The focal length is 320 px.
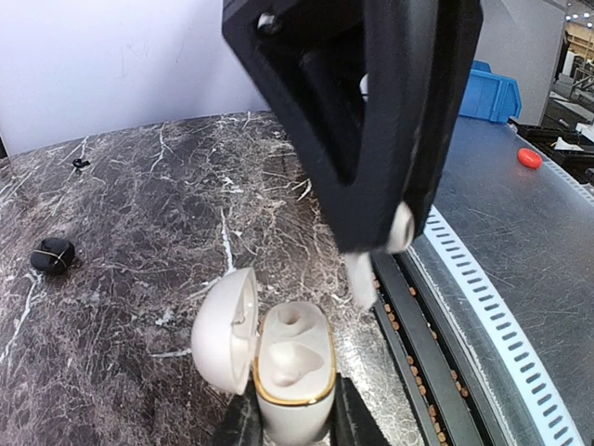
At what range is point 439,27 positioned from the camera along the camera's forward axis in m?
0.064

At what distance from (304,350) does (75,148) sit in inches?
24.44

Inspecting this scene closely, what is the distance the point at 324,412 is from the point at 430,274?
0.234m

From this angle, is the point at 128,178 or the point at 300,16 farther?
the point at 128,178

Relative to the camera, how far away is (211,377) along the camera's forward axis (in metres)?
0.069

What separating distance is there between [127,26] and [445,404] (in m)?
0.748

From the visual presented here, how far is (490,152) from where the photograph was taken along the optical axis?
474mm

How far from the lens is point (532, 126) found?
55.0cm

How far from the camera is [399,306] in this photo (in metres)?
0.252

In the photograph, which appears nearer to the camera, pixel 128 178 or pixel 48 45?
pixel 128 178

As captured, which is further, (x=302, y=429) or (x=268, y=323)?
(x=268, y=323)

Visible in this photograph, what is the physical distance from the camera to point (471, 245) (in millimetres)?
301

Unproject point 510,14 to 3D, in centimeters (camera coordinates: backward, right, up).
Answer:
(-73.3, 74.6, 70.9)

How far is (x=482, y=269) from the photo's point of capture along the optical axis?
10.82 inches

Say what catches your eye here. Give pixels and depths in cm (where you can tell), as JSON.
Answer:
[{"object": "black earbud", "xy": [52, 255], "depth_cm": 26.4}, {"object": "slotted cable rail", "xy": [483, 308]}, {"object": "white charging case", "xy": [294, 367], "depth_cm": 8.2}]

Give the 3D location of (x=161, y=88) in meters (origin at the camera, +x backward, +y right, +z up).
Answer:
(-0.595, -0.269, 0.285)

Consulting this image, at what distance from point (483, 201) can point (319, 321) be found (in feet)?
1.186

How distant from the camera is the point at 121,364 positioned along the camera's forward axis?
205 millimetres
